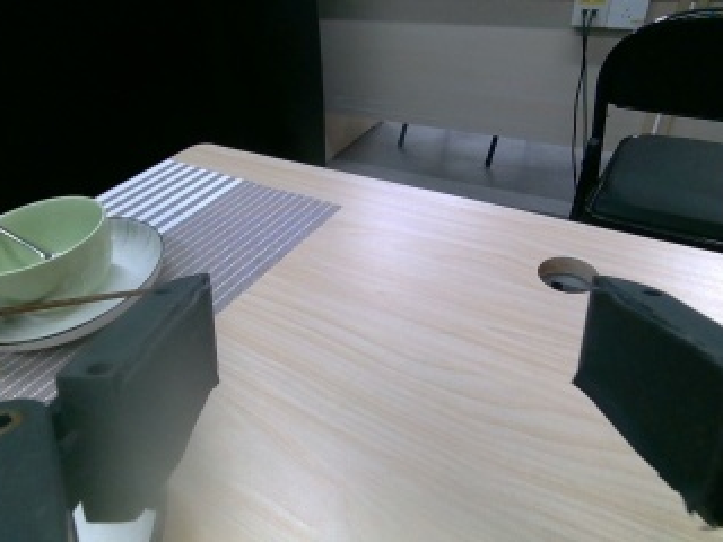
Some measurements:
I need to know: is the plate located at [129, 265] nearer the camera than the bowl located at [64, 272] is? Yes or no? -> No
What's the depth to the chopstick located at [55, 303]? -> Roughly 15.4 inches
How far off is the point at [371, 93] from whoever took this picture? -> Roughly 70.7 inches
